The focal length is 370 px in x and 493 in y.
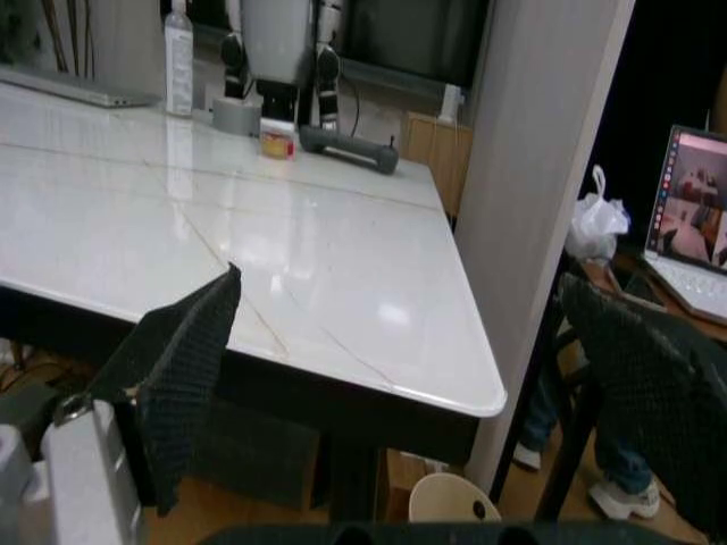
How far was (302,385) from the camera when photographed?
0.786 feet

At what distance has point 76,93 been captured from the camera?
2.410ft

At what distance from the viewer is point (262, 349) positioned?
0.236 meters

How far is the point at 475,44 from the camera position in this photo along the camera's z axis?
2236mm

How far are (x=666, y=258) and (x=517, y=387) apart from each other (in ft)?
1.386

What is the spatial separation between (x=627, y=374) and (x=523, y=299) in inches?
30.11

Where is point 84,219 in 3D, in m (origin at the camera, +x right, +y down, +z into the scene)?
(-0.252, -0.036, 0.331)

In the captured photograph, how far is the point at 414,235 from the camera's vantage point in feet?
1.557

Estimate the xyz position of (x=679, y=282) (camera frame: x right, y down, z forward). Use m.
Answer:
(0.661, 0.015, 0.755)

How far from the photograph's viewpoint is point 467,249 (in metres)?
1.177

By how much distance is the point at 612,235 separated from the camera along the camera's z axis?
786 mm

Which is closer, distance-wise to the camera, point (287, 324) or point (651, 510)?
point (287, 324)

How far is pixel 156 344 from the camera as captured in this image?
80 millimetres

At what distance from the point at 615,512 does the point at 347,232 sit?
4.364 ft

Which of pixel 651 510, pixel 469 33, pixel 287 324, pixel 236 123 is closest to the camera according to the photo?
pixel 287 324

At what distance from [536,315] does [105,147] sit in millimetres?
806

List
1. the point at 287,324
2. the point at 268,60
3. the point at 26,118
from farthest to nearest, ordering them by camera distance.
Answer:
the point at 268,60, the point at 26,118, the point at 287,324

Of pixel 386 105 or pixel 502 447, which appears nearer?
pixel 502 447

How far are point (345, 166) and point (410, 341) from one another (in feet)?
1.658

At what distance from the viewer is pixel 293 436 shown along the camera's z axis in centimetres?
111.9

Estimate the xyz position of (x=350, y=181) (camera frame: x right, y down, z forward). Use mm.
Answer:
(-19, -121, 646)

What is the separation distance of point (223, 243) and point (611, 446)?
54.23 inches

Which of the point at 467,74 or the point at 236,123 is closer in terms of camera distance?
the point at 236,123
